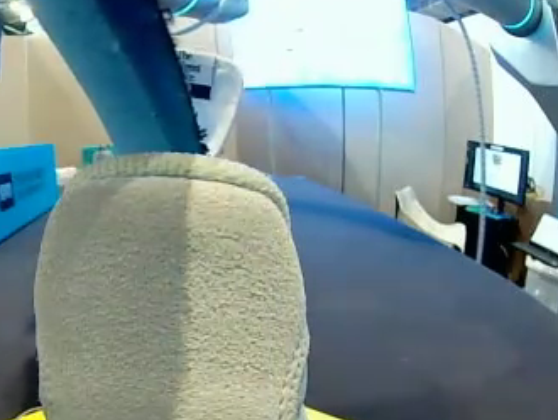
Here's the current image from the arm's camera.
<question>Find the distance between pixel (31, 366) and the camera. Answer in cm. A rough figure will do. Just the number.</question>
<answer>16</answer>
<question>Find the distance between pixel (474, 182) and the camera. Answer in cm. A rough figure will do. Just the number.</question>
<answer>241</answer>
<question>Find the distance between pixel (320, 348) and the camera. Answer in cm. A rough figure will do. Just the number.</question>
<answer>22</answer>
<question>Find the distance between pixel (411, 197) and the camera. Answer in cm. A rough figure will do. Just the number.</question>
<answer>217</answer>
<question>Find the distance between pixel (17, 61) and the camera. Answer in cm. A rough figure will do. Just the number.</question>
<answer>205</answer>
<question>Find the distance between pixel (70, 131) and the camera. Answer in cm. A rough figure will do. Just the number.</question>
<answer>225</answer>
